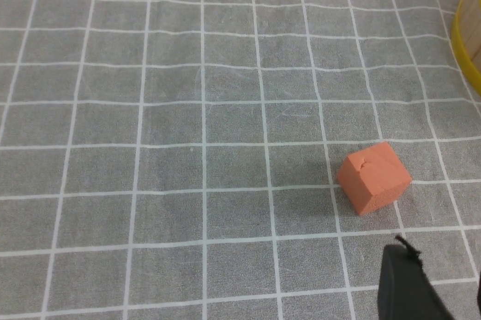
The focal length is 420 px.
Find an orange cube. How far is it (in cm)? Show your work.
Position in the image: (373, 175)
Endpoints: (345, 193), (400, 161)
Apparent span = sqrt((400 - 345)**2 + (193 - 161)**2) = 64 px
Real span ~ 4.7 cm
Distance from the camera = focal length * real span / apparent span = 420 * 4.7 / 64 = 30.8 cm
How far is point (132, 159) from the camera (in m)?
0.310
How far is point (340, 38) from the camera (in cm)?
40.2
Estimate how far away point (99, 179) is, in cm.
29.9
